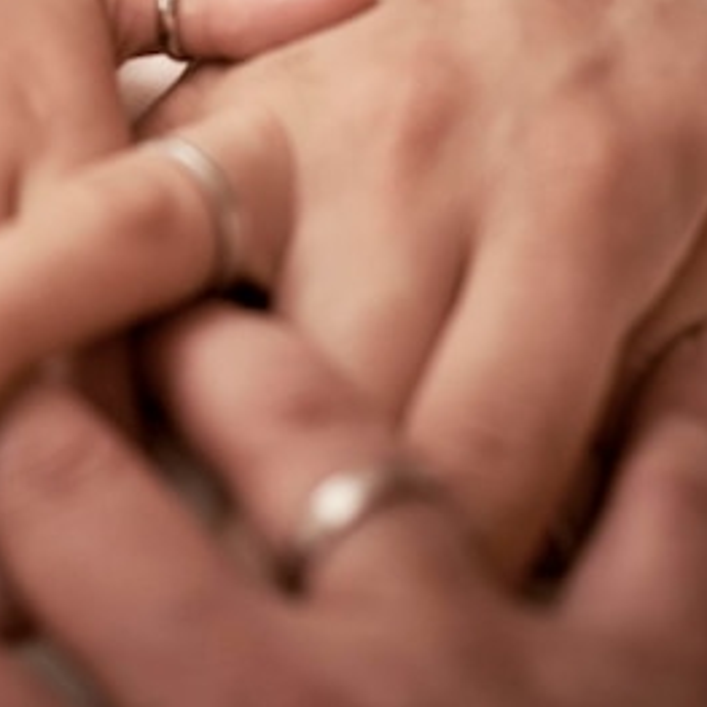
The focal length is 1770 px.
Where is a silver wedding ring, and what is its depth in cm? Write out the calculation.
Position in the image: (348, 512)
Opposite edges: (278, 563), (412, 463)
Apparent size = √((412 - 278)² + (563 - 463)²) = 167 px
Real size ≈ 2.1 cm
Depth = focal length × real size / apparent size = 1770 × 2.1 / 167 = 22.3 cm
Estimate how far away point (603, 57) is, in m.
0.281
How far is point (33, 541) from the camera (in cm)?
22.1
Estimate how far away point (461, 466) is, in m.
0.234
